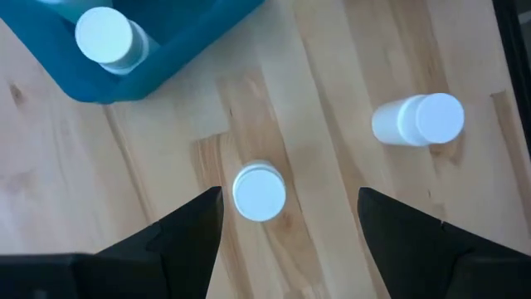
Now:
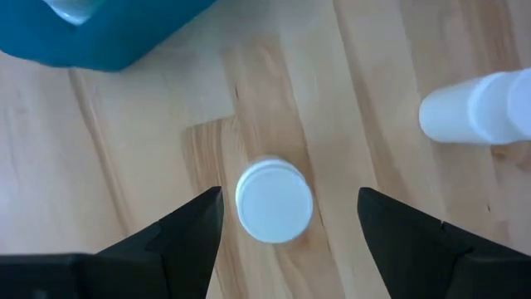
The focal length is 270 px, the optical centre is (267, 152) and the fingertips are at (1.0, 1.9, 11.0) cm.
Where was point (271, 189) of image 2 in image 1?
[257, 184]
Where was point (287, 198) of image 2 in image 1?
[268, 190]
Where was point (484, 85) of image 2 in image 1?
[406, 104]
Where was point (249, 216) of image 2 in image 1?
[242, 203]
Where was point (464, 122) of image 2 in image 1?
[397, 132]
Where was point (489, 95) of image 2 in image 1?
[409, 113]
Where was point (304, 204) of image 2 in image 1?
[279, 194]
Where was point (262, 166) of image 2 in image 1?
[250, 169]
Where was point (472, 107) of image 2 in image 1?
[399, 121]
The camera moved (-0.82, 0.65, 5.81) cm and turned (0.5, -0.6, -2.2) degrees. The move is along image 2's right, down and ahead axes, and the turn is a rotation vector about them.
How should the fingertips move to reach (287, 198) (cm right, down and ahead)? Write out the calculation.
Same point in image 1: (268, 190)
Lens distortion: small
With the camera's turn undone = (268, 190) rotated by (-0.5, 0.6, 2.2) degrees = (269, 192)
Disparity in x = 269 − 287 = -18 px
Pixels from centre = 269 − 267 = 2 px
Depth = (focal length × move right − pixels from centre × move ahead) / disparity = (270 × (-0.82) − 2 × 5.81) / (-18) = (-221.4 − 11.62) / (-18) = -233.02 / (-18) = 12.9 cm
Right of the camera = (x − centre x) × depth / focal length = (287 − 267) × 12.9 / 270 = 1.0 cm
Down from the camera = (y − centre y) × depth / focal length = (198 − 152) × 12.9 / 270 = 2.2 cm
Offset = (right, down, depth) − fingertips = (1.0, 2.2, 12.9) − (1.0, 1.9, 11.0) = (0.0, 0.3, 1.9) cm
Is that point where the fingertips would close? no
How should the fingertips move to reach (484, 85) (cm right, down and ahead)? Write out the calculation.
Same point in image 1: (406, 104)
Lens distortion: small
With the camera's turn undone = (406, 104) rotated by (-0.5, 0.6, 2.2) degrees = (411, 112)
Disparity in x = 411 − 484 = -73 px
Pixels from centre = 411 − 267 = 144 px
Depth = (focal length × move right − pixels from centre × move ahead) / disparity = (270 × (-0.82) − 144 × 5.81) / (-73) = (-221.4 − 836.64) / (-73) = -1058.04 / (-73) = 14.5 cm
Right of the camera ≈ 11.8 cm
Down from the camera ≈ -3.7 cm
Offset = (right, down, depth) − fingertips = (11.8, -3.7, 14.5) − (1.0, 1.9, 11.0) = (10.8, -5.6, 3.5) cm
Is that point where the fingertips would close? no
